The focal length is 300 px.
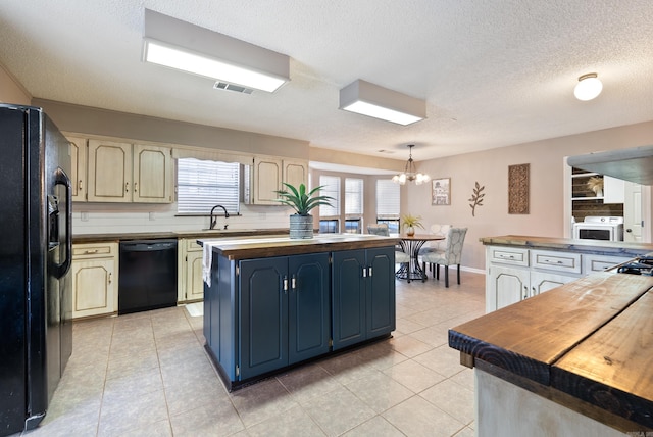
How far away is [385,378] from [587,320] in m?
1.72

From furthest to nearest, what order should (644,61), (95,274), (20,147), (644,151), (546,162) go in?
1. (546,162)
2. (95,274)
3. (644,61)
4. (20,147)
5. (644,151)

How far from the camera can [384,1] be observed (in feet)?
6.07

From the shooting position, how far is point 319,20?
80.1 inches

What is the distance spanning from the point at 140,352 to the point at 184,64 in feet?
7.84

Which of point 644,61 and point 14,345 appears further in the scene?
point 644,61

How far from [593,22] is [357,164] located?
4591 mm

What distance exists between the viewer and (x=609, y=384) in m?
0.46

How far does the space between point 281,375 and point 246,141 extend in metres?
3.60

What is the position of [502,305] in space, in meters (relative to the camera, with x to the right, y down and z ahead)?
(1.66, 0.82, 2.84)

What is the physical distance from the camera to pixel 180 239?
3.78 metres

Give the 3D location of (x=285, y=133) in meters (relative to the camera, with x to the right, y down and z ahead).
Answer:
(-0.67, -1.37, 4.85)

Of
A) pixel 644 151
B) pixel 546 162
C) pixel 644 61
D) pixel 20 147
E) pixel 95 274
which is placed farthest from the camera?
pixel 546 162

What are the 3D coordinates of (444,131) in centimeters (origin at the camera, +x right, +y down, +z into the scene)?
(183, -136, 469)

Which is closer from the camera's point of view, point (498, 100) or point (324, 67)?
point (324, 67)

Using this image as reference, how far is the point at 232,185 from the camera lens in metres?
4.78

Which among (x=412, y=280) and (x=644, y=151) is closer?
(x=644, y=151)

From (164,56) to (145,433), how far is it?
2.41 metres

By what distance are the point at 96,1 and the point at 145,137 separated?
7.67ft

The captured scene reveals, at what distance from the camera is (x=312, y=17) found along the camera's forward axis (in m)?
2.01

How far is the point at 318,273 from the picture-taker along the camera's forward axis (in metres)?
2.32

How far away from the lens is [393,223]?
791 centimetres

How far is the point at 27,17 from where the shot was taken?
1.98 m
